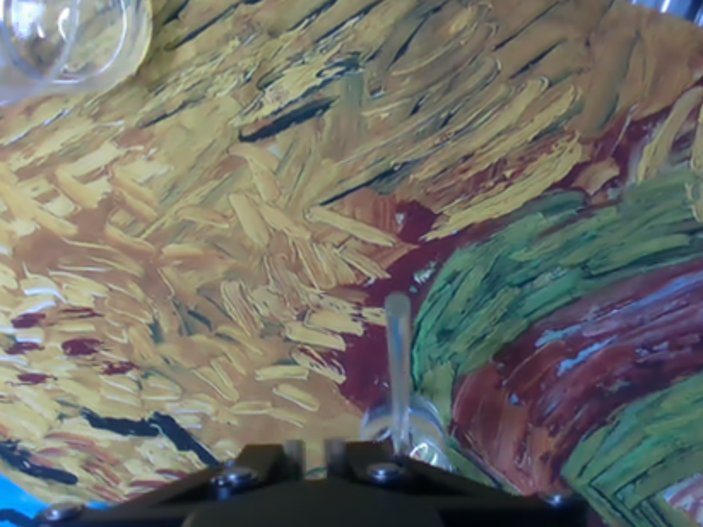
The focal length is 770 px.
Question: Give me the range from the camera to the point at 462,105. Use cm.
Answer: 45.8 cm

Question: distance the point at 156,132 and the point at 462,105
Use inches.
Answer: 7.4 in

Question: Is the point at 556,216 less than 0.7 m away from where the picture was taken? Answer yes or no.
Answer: yes

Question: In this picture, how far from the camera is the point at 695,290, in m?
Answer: 0.478 m

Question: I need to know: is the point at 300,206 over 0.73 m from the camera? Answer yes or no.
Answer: no

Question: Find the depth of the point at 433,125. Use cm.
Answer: 46.2 cm

